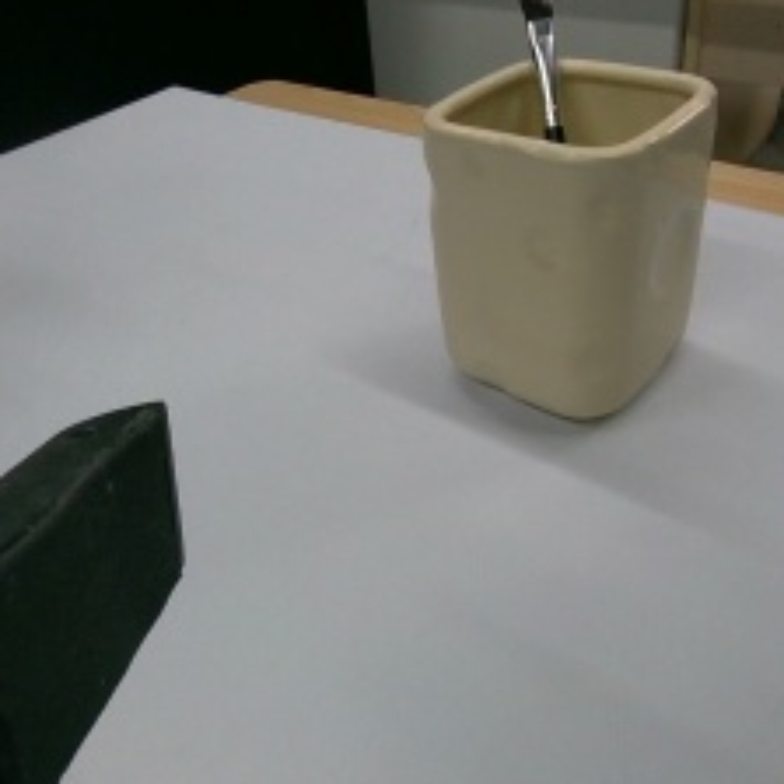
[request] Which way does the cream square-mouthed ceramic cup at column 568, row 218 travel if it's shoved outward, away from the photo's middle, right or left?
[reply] right
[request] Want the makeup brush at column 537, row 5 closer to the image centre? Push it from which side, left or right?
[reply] right
